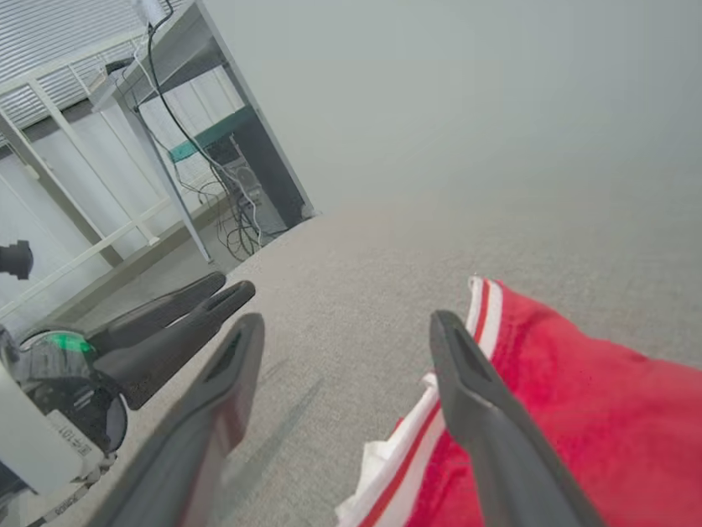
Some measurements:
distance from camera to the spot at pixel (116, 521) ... 2.1 in
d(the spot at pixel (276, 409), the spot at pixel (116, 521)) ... 9.5 in
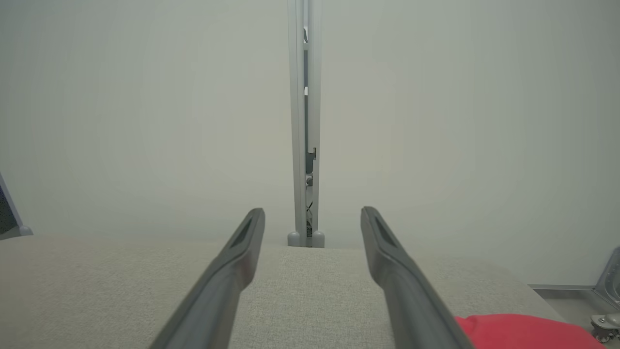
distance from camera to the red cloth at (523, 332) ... 8.3 in
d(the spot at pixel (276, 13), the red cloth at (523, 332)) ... 28.1 in
